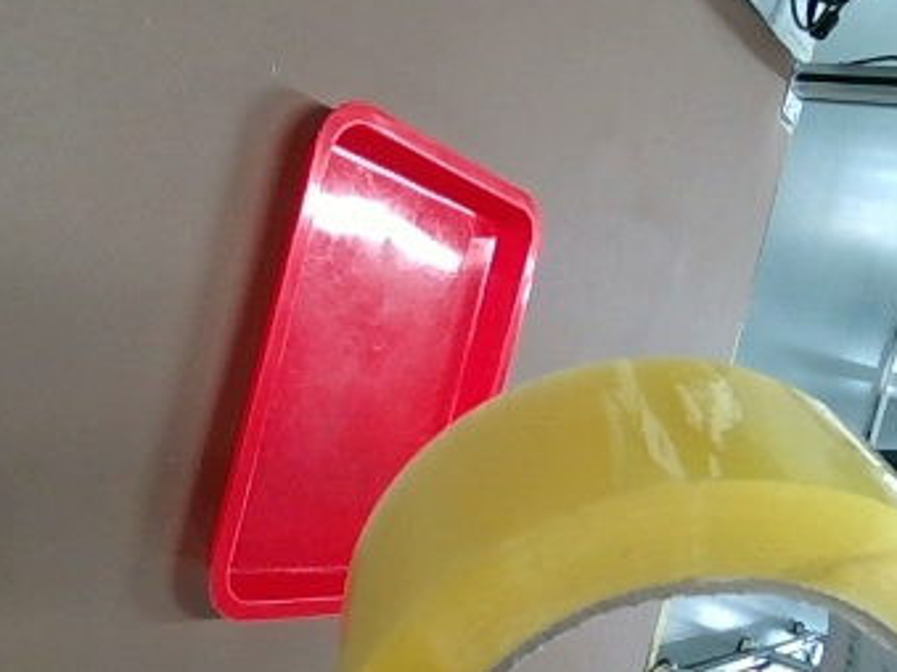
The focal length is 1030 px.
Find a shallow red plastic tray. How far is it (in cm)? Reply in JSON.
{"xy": [392, 332], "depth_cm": 77.2}
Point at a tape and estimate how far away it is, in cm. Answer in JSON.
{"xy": [591, 490], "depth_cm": 13.3}
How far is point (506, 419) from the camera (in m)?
0.159
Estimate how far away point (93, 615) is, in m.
0.614
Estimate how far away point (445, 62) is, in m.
0.752
